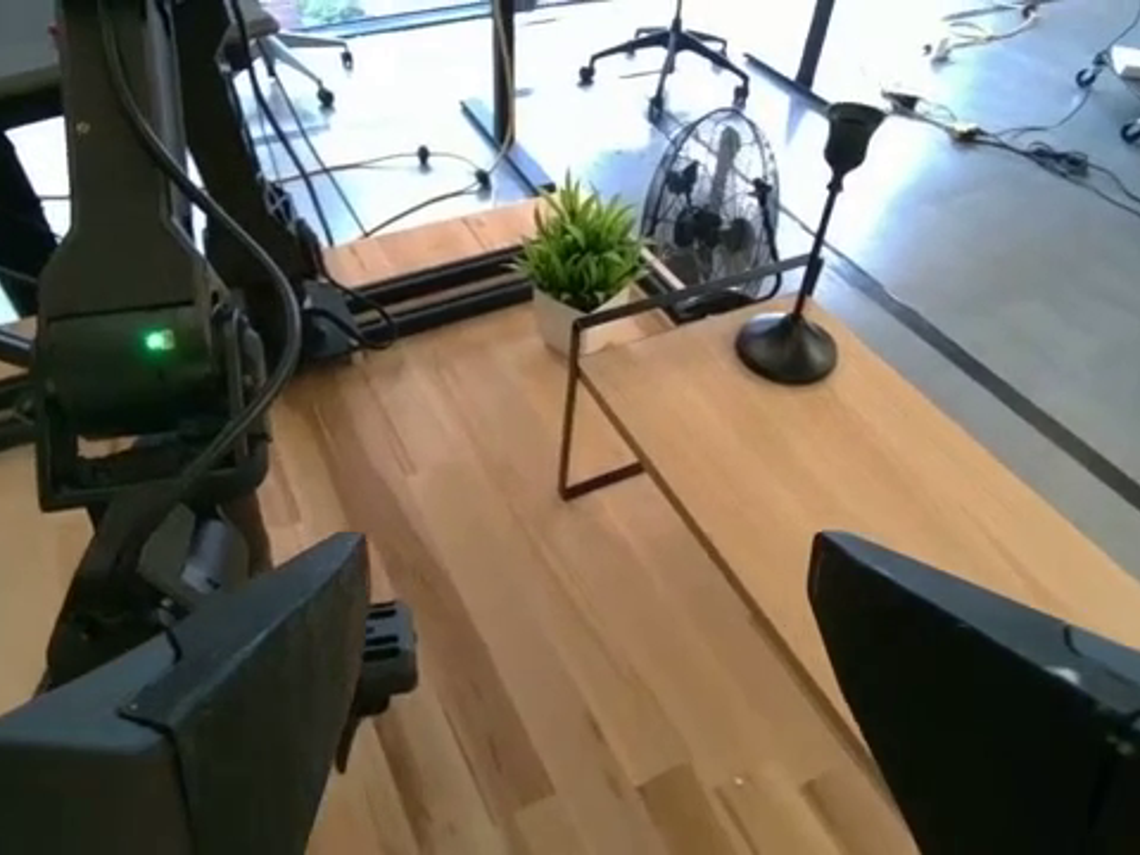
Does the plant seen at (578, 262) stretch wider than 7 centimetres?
yes
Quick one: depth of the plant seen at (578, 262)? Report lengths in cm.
66 centimetres
